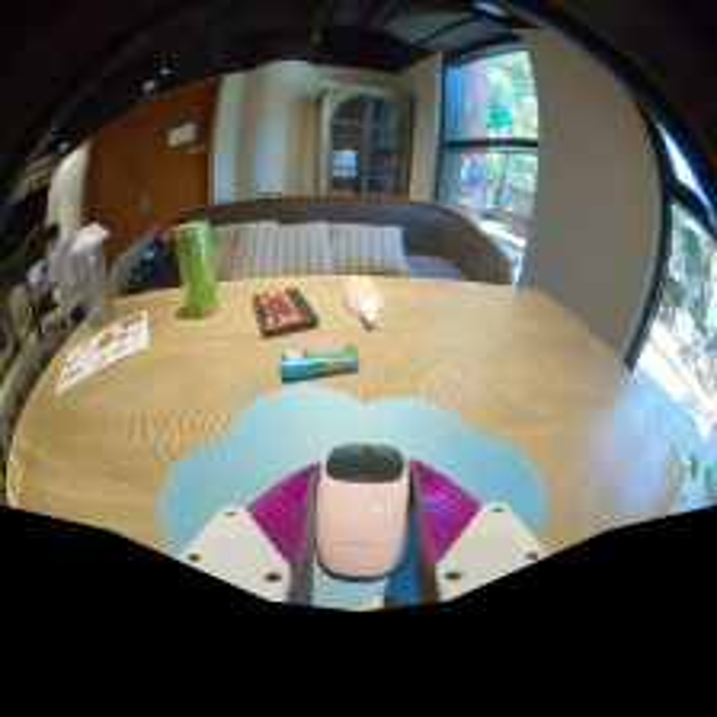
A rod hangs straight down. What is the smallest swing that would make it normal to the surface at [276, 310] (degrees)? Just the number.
1
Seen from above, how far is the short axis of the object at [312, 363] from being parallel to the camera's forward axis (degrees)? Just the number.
17
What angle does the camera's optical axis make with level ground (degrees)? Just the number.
36
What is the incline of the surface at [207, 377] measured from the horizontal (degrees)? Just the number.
0
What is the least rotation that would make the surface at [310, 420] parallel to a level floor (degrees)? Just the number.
1
